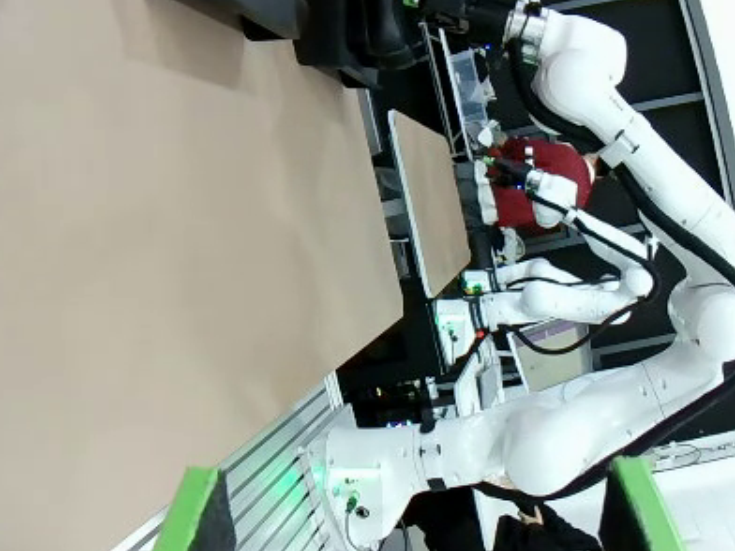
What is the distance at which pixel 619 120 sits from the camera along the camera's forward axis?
87.0 centimetres

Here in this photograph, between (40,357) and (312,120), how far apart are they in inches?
25.13

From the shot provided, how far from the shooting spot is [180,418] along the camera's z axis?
487 mm

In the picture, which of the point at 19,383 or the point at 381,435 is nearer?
the point at 19,383

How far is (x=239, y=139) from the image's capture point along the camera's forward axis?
0.695 m

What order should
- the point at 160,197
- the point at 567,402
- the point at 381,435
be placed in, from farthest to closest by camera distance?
1. the point at 381,435
2. the point at 567,402
3. the point at 160,197

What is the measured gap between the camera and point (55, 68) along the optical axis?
415mm

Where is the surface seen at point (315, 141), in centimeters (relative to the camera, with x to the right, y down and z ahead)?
(-7.3, -18.7, 93.7)

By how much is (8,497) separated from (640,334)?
4.592 meters

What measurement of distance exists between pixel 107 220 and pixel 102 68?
11.9 cm

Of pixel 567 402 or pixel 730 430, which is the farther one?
pixel 730 430

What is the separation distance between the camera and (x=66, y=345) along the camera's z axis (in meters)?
0.386

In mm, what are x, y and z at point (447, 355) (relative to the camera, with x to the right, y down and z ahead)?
(263, 265, 2236)

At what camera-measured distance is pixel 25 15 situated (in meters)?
0.386

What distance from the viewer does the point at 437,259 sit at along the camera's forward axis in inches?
92.56

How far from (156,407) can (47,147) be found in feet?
0.637

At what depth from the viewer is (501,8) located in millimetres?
922

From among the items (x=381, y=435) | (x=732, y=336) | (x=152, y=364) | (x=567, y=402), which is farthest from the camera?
(x=381, y=435)

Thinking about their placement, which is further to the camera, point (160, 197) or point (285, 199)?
point (285, 199)

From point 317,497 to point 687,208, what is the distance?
2.263ft

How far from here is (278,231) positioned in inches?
29.47

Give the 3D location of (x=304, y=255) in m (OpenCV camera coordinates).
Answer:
(-0.075, -0.023, 0.807)

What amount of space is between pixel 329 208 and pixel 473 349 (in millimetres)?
1487
